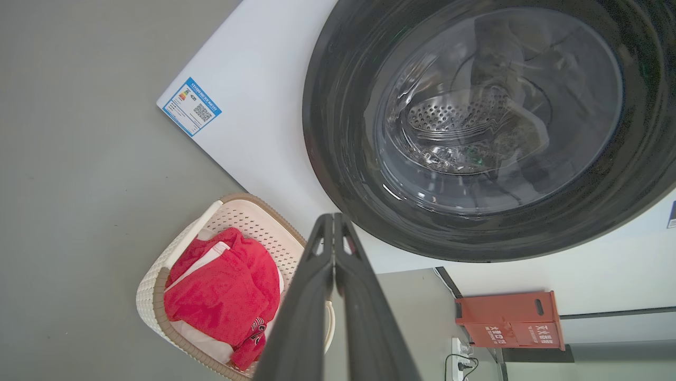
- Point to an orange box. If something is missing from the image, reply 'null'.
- (x=509, y=320)
